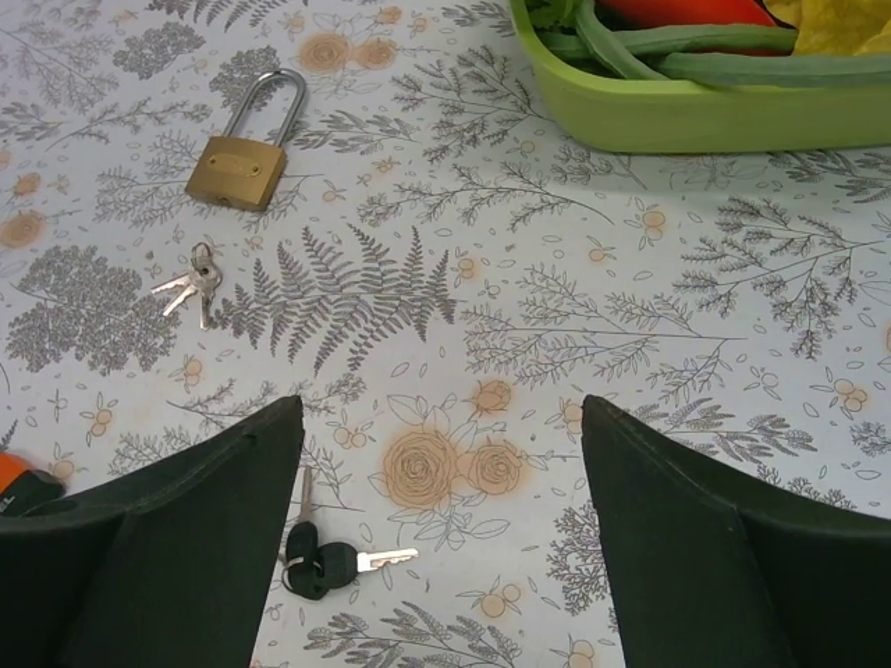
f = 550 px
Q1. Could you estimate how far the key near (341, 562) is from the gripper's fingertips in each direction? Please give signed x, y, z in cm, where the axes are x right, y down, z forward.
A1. -5.1, 9.3, 12.6

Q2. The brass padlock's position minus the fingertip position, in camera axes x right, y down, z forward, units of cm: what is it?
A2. -13.6, -12.8, 21.0

